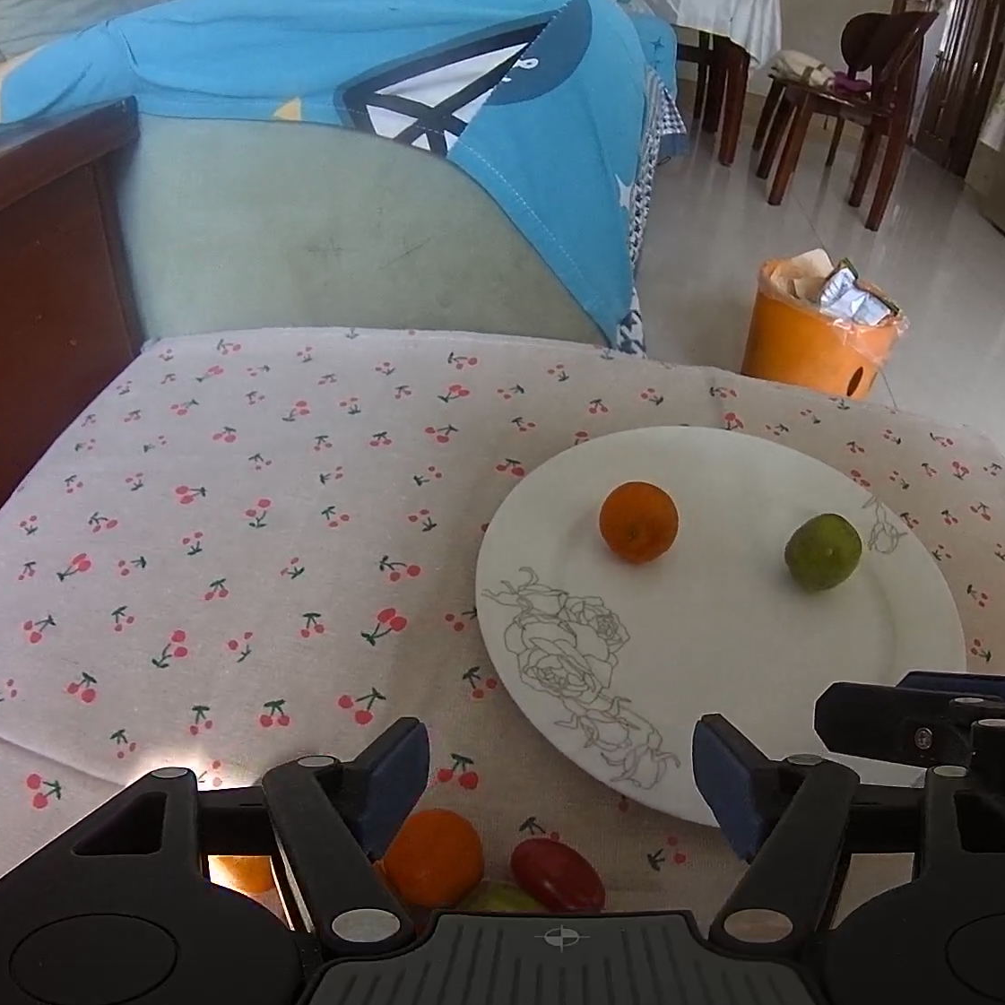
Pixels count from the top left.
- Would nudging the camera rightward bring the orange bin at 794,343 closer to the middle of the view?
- yes
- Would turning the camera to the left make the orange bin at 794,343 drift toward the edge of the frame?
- yes
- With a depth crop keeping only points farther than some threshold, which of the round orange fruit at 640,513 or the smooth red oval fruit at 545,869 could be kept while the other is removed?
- the round orange fruit
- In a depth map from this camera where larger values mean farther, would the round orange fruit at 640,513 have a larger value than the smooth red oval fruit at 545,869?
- yes
